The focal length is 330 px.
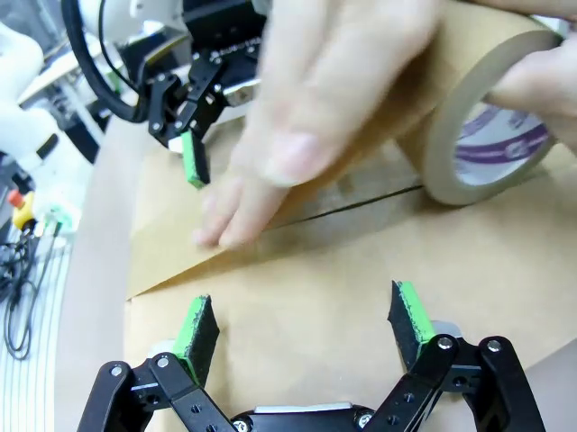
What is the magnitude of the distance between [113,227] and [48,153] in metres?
0.283

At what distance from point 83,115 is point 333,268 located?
189.1 cm

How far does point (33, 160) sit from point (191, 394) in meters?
0.623

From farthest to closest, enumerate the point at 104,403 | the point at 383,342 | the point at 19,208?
the point at 19,208
the point at 383,342
the point at 104,403

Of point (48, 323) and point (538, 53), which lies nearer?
point (538, 53)

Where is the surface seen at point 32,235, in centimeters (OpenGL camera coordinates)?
(-60.5, -3.2, -60.7)

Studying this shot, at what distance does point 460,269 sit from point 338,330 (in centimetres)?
6.9

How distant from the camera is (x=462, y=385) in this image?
0.086m

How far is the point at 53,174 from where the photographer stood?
52.0 cm

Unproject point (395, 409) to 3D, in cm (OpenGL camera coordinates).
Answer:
(2.8, -4.9, -7.3)

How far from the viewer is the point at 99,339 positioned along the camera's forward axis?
0.958 ft

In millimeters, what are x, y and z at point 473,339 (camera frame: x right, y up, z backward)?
(86, -55, -129)

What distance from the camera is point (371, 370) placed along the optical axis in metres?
0.132

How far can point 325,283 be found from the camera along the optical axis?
16.1 centimetres

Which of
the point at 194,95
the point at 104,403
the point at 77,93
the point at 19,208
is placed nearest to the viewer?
the point at 104,403

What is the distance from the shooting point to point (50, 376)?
41.6cm

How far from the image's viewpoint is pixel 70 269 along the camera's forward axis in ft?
1.175

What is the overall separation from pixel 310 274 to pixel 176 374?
0.090 metres

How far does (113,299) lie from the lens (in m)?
0.318

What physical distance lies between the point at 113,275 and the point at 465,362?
1.179ft

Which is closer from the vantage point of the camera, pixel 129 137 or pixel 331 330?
pixel 331 330

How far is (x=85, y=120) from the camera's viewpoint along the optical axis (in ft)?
5.049
